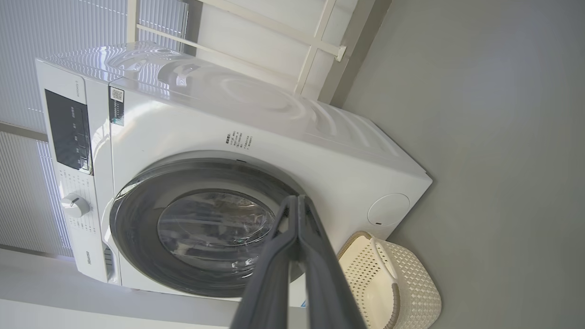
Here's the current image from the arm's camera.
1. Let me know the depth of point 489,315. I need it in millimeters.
348 millimeters
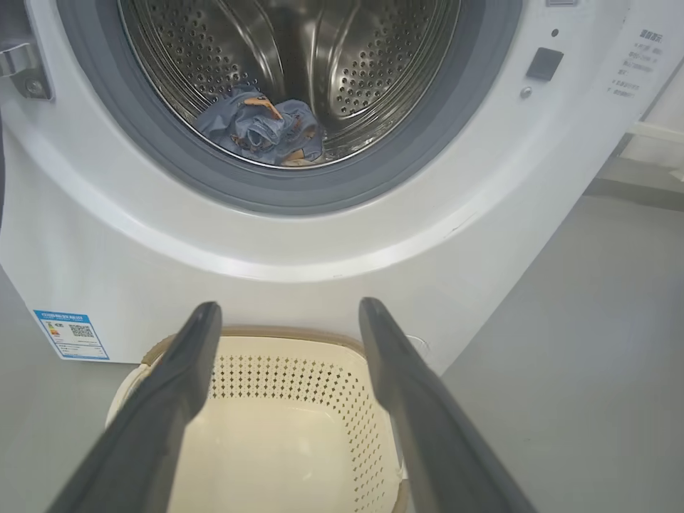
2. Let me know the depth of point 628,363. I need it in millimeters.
663 millimeters
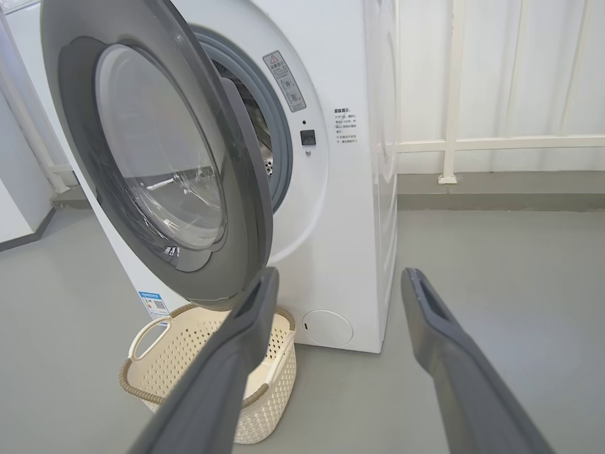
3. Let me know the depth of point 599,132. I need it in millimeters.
903 millimeters
